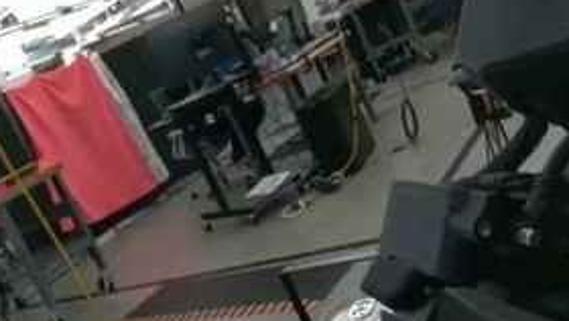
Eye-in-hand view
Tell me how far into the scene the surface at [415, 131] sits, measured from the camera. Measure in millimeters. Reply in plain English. From the lens, the surface at [415, 131] is about 4571 millimeters away.
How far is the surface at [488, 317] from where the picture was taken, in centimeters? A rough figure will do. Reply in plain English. The surface at [488, 317] has a depth from the camera of 10 centimeters.
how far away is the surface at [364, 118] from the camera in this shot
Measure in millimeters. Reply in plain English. In this image, the depth of the surface at [364, 118] is roughly 4722 millimeters.
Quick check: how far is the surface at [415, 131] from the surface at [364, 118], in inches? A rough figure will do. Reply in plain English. The distance of the surface at [415, 131] from the surface at [364, 118] is about 14 inches.
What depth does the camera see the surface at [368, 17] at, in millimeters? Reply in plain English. From the lens, the surface at [368, 17] is about 5504 millimeters away.
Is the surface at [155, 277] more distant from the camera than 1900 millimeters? yes
